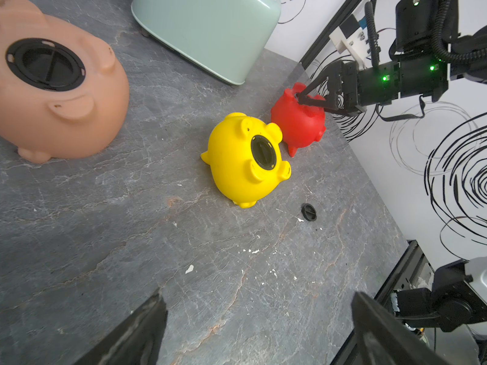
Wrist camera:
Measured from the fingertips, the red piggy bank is 36.3 centimetres away.
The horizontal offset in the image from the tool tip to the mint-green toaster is 6.5 centimetres to the left.
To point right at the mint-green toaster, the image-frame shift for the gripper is up.
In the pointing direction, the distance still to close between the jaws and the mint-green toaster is 36.6 centimetres.
